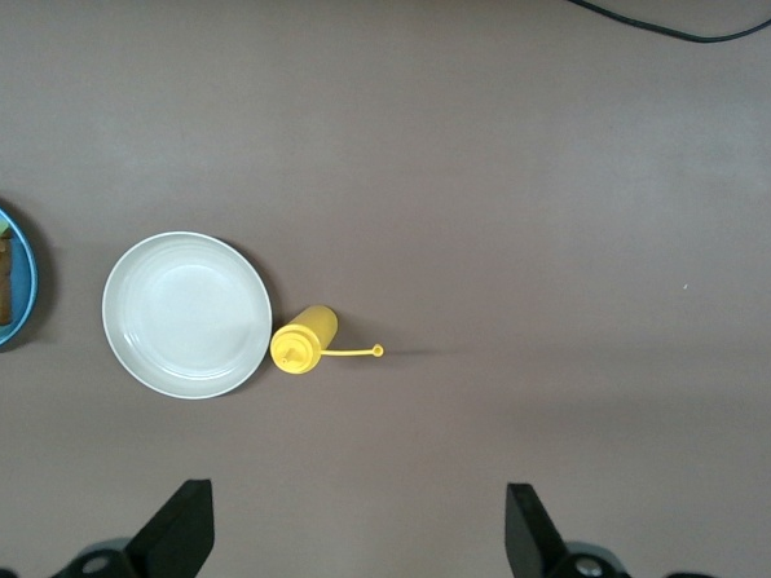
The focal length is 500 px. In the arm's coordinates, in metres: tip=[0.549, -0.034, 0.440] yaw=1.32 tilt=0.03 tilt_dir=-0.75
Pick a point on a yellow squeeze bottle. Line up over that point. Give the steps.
Yellow squeeze bottle: pixel (299, 343)
Going straight down, the gripper lands at: (388, 310)
Offset right in the image ≈ -0.078 m
Offset up in the image ≈ -0.007 m
Image right, in the arm's axes = (cos(yaw), sin(yaw)) = (cos(1.32), sin(1.32)) = (0.248, 0.969)
Image up, in the arm's axes = (-sin(yaw), cos(yaw)) = (-0.969, 0.248)
Move = offset right × image right + offset up × image up = -0.078 × (0.248, 0.969) + (-0.007) × (-0.969, 0.248) = (-0.013, -0.077) m
Target = tip + move = (0.549, -0.034) + (-0.013, -0.077) = (0.536, -0.111) m
Length of the move = √((-0.013)² + (-0.077)²) = 0.078 m
Lined up to begin with (within 0.02 m)? 0.078 ≥ 0.02, so no
